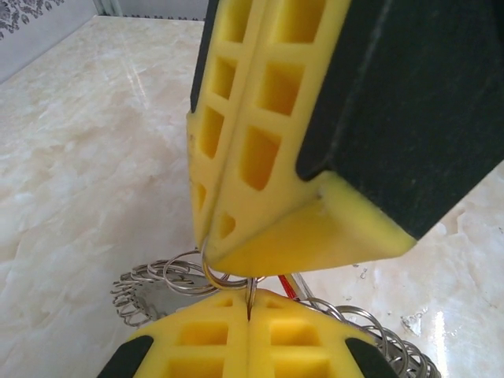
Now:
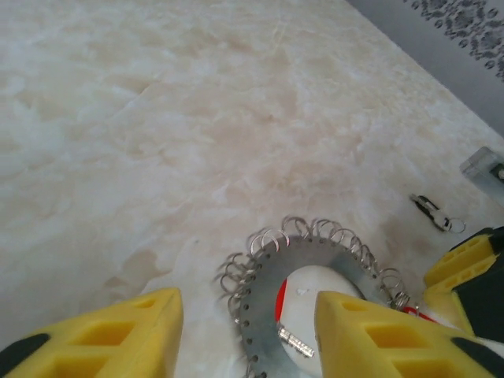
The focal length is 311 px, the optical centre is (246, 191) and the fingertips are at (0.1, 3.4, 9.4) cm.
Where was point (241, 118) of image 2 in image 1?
[124, 201]
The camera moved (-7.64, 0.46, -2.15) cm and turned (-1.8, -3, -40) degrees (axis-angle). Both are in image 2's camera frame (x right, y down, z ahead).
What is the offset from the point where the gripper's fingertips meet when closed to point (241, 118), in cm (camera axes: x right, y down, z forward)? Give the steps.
Match in image 1: (124, 201)
Lens distortion: small
With the camera's turn undone = (124, 201) rotated by (1.8, 3, 40) degrees = (166, 118)
Parallax in x = 166 − 241 = -75 px
Pixels from centre = 166 − 246 = -80 px
Depth = (focal length × move right − pixels from centre × move ahead) / parallax = (311 × (-7.64) − (-80) × (-2.15)) / (-75) = (-2376.04 − 172) / (-75) = -2548.04 / (-75) = 34.0 cm
Right of the camera = (x − centre x) × depth / focal length = (241 − 246) × 34.0 / 311 = -0.5 cm
Down from the camera = (y − centre y) × depth / focal length = (118 − 191) × 34.0 / 311 = -8.0 cm
From the fingertips = (right, down, depth) − fingertips = (-0.5, -8.0, 34.0) − (0.1, 3.4, 9.4) = (-0.6, -11.4, 24.6) cm
Between the fingers? no
